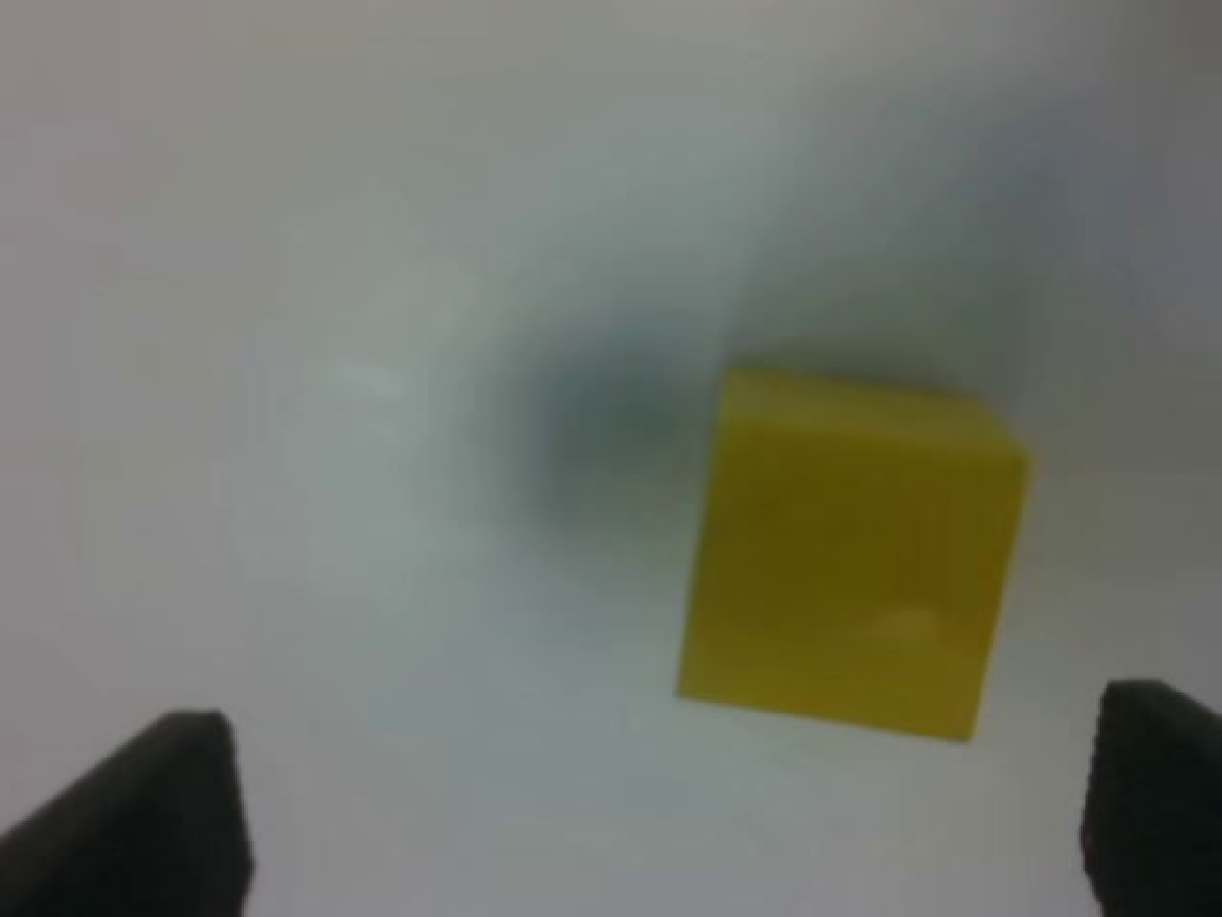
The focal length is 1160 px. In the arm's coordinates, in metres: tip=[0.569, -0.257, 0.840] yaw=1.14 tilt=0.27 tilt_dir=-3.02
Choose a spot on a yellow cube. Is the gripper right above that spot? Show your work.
Yellow cube: pixel (848, 556)
Going straight down, the gripper lands at: (675, 590)
Error right in the picture ≈ 0.023 m
Error up in the picture ≈ 0.015 m
Picture right, in the arm's axes = (cos(yaw), sin(yaw)) = (cos(1.14), sin(1.14)) = (0.418, 0.909)
Picture up, in the arm's axes = (-sin(yaw), cos(yaw)) = (-0.909, 0.418)
Move = error right × picture right + error up × picture up = 0.023 × (0.418, 0.909) + 0.015 × (-0.909, 0.418) = (-0.004, 0.027) m
New position = tip + move = (0.569, -0.257) + (-0.004, 0.027) = (0.565, -0.230) m
Length of the move = √((-0.004)² + 0.027²) = 0.027 m
Lined up (within 0.02 m)? 0.027 ≥ 0.02, so no
